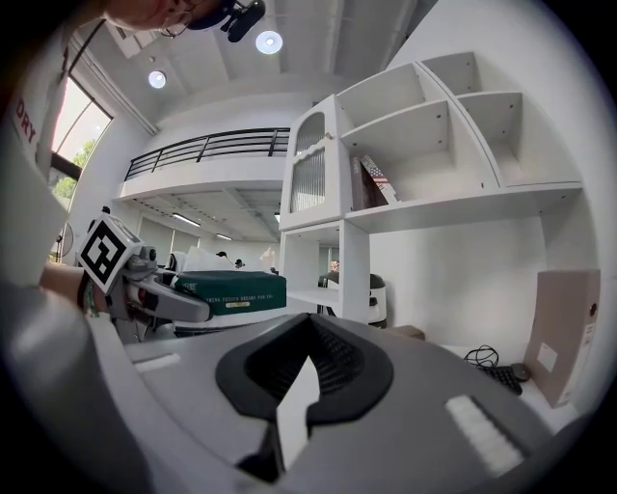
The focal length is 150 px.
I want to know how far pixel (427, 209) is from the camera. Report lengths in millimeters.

About 302 millimeters.

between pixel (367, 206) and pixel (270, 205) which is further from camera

Pixel (270, 205).

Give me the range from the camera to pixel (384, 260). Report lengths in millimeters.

About 1393 millimeters.

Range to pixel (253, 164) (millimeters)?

About 2075 millimeters.

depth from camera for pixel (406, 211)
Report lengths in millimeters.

About 329 millimeters.

